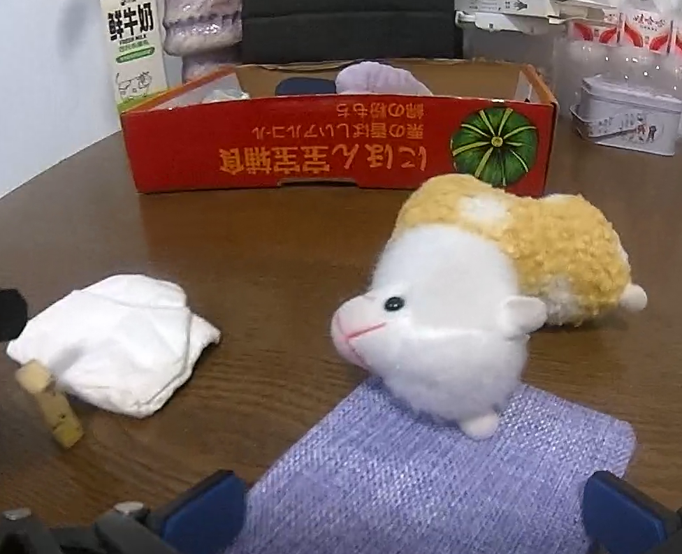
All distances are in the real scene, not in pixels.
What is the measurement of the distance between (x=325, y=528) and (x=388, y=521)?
0.018m

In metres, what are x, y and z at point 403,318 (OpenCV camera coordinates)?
(0.019, 0.013, 0.158)

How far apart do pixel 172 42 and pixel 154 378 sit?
0.552 m

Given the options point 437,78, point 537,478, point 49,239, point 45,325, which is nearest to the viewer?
point 537,478

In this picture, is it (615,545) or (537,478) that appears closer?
(615,545)

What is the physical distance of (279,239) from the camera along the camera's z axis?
0.313 m

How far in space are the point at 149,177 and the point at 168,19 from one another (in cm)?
31.8

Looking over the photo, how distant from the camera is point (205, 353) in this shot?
222 mm

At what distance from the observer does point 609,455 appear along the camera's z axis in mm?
145

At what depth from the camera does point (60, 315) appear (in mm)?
234

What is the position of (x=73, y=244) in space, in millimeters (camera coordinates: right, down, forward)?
(-198, -30, 348)

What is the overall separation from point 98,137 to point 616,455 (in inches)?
38.21

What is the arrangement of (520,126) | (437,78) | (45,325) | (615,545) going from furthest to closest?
1. (437,78)
2. (520,126)
3. (45,325)
4. (615,545)

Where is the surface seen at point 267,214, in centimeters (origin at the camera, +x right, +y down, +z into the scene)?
(-4.9, -4.2, 34.6)

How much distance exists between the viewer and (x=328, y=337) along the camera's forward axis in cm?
22.4

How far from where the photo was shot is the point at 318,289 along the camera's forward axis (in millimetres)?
260

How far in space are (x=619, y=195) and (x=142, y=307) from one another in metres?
0.337

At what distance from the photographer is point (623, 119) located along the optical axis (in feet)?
1.502

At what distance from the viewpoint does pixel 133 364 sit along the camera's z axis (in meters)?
0.200

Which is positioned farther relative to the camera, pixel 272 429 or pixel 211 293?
pixel 211 293

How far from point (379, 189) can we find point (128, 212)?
0.196 meters

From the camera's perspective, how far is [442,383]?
0.153 m

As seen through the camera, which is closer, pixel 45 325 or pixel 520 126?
pixel 45 325
